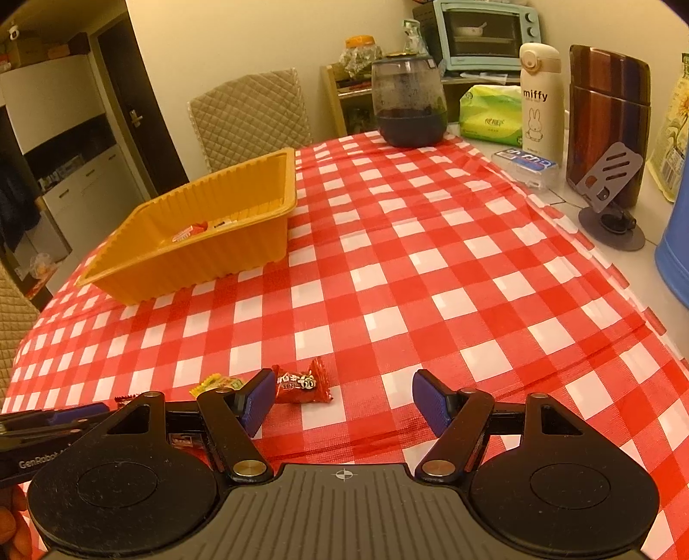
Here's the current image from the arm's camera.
**Question:** Which is at less depth: the red wrapped candy seen at <301, 383> or the spot at <274, 104>?
**Answer:** The red wrapped candy seen at <301, 383>, I think.

**Question:** What's the camera's distance to the spot at <187, 141> in meters? No need to be exact.
**Answer:** Somewhere near 1.24m.

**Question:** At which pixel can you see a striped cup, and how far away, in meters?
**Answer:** There isn't a striped cup in this view.

